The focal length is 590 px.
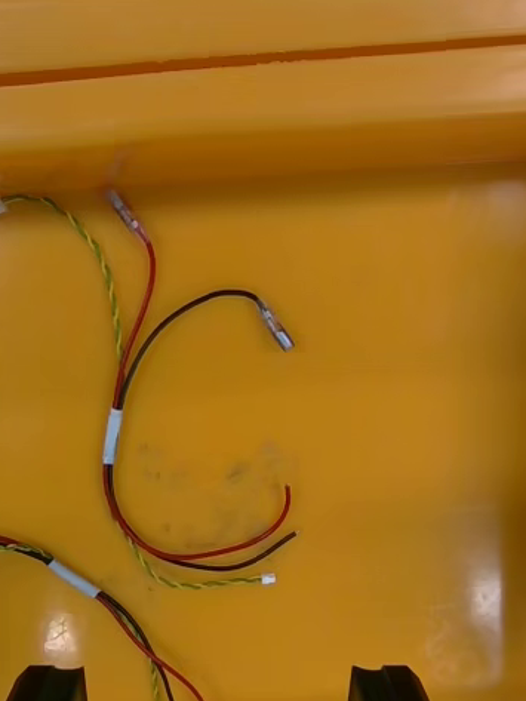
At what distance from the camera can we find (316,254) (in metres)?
0.22

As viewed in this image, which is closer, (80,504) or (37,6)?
(37,6)

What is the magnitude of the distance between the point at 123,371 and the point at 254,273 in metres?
0.06

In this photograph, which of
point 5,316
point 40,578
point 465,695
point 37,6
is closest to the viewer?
point 37,6

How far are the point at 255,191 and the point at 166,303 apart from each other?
51 millimetres

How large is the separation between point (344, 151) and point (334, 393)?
90mm

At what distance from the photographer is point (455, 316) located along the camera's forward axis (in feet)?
0.74

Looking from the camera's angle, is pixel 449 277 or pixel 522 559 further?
pixel 522 559

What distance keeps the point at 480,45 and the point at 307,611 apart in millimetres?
211

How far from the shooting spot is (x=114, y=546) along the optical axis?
9.19 inches

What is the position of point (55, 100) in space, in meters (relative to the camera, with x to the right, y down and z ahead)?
(-0.050, -0.060, 0.141)

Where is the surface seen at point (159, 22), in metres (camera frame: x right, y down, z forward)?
(-0.024, -0.076, 0.140)

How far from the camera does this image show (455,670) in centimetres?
25.6

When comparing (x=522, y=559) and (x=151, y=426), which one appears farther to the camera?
(x=522, y=559)

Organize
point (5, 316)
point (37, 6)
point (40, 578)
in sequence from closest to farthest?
point (37, 6) < point (5, 316) < point (40, 578)

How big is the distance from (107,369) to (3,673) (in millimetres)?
151

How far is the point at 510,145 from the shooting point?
0.19 m

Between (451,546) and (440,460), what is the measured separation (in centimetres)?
3.9

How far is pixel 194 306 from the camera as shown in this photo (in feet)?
0.71

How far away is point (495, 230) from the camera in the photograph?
220 mm

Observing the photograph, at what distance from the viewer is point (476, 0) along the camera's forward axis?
14.5cm

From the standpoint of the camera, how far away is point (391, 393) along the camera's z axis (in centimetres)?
22.9

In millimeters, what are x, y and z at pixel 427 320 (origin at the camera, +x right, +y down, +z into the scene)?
(61, -11, 225)
